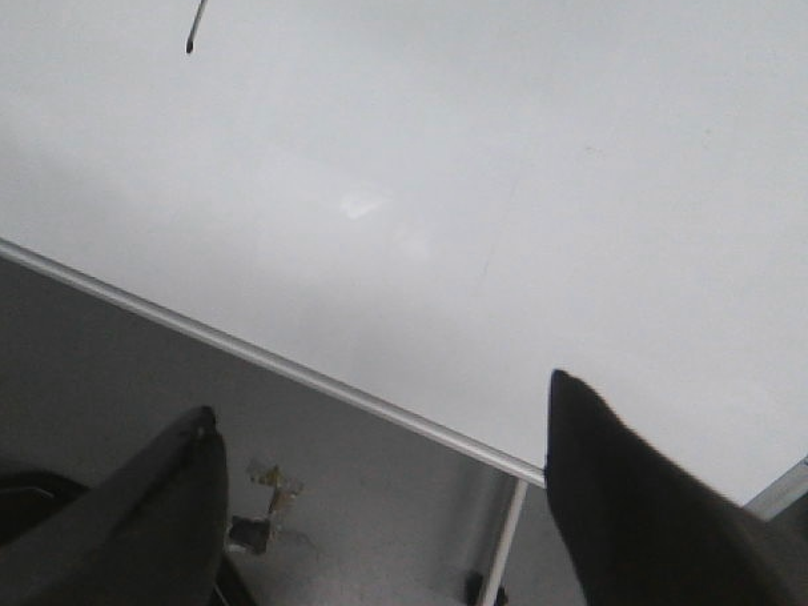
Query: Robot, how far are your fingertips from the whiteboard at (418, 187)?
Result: 28.0 centimeters.
